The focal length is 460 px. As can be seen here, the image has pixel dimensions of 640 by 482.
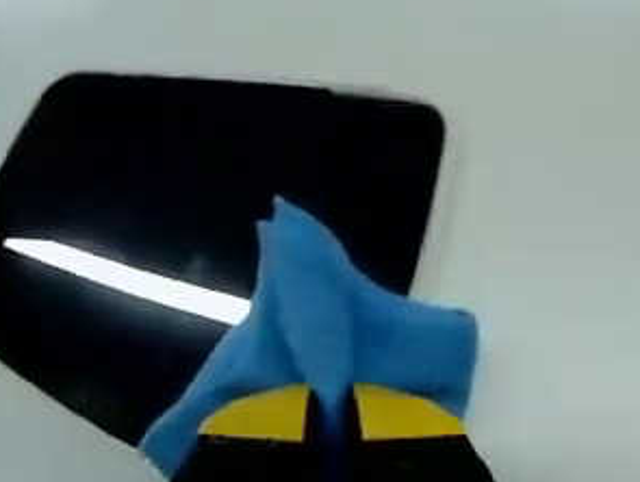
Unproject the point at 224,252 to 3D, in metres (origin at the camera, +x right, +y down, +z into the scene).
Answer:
(-0.035, 0.005, 0.165)

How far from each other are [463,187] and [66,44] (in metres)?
0.27

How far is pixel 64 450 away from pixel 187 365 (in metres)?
0.07

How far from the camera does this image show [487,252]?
150 millimetres

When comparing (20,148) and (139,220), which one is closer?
(139,220)

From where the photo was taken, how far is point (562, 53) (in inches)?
6.97

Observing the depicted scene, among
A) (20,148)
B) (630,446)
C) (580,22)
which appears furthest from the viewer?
(20,148)

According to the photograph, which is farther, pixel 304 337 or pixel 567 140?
pixel 567 140

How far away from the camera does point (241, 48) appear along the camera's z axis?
21.5 centimetres

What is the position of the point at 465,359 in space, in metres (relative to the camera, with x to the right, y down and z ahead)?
(0.039, 0.033, 0.118)

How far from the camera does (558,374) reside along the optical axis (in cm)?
12.9

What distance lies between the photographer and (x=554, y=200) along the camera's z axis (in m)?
0.15

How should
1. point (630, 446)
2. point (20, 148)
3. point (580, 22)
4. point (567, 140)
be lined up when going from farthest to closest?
point (20, 148)
point (580, 22)
point (567, 140)
point (630, 446)

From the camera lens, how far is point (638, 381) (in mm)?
121

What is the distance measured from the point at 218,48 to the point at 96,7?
137 millimetres

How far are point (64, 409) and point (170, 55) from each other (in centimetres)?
18.5

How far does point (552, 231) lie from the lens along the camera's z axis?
14.8 centimetres

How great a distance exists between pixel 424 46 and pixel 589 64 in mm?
79

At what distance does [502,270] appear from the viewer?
0.15 metres

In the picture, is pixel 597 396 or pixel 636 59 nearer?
pixel 597 396

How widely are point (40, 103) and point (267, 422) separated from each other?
0.24 meters

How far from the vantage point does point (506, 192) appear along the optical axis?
15.7 centimetres

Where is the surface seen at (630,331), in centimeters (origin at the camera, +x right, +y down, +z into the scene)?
(10.4, 3.4, 12.8)
